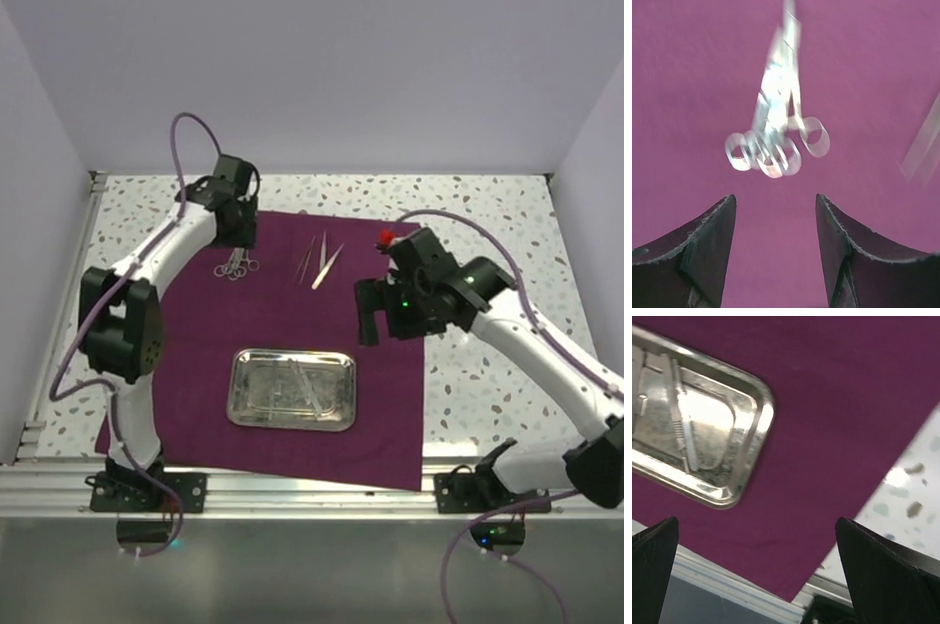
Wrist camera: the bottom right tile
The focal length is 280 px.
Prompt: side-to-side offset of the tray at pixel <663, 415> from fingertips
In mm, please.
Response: left 111 mm

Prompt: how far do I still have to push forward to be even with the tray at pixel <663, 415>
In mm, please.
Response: approximately 188 mm

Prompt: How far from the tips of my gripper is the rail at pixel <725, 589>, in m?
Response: approximately 0.30 m

